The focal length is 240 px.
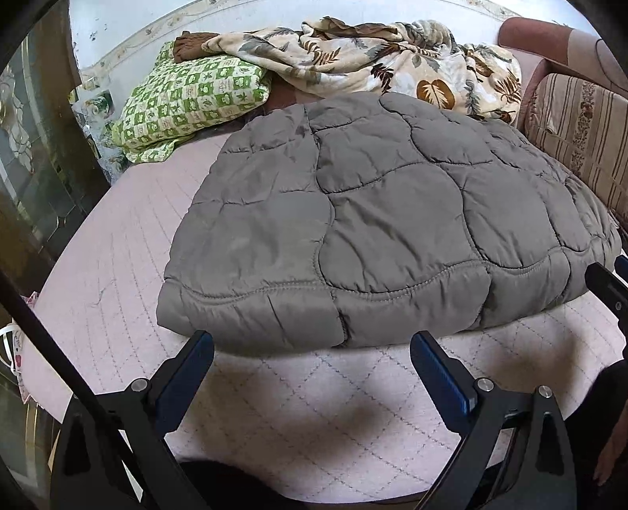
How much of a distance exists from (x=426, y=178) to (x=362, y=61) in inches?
21.51

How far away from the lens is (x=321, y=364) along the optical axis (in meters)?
0.17

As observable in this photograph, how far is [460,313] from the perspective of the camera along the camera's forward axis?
12.9 cm

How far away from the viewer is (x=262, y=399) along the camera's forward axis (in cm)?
15.7

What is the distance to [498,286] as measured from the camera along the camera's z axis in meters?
0.12

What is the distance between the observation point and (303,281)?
13.5 cm

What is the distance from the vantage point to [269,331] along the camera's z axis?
135mm

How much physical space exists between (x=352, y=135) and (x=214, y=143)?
0.49 meters

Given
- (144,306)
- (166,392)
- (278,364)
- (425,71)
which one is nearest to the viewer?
(166,392)

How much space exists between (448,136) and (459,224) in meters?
0.12

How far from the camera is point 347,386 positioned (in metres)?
0.16

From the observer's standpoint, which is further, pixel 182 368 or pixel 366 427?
pixel 366 427

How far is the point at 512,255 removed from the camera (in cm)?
11.8

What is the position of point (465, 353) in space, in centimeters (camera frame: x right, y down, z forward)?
(12.3, 7.9, 15.8)

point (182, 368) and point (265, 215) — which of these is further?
point (265, 215)

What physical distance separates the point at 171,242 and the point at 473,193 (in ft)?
1.15

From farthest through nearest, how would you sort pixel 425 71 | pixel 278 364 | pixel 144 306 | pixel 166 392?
1. pixel 425 71
2. pixel 144 306
3. pixel 278 364
4. pixel 166 392

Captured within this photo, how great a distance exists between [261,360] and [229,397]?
4.1cm

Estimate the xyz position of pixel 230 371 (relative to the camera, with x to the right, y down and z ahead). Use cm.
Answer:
(-6.7, 9.4, 17.3)

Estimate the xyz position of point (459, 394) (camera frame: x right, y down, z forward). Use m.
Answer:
(0.048, 0.045, 0.060)

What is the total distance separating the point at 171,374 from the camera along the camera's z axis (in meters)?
0.07

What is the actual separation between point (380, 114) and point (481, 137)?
123 mm

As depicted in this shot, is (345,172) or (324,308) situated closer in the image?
(324,308)
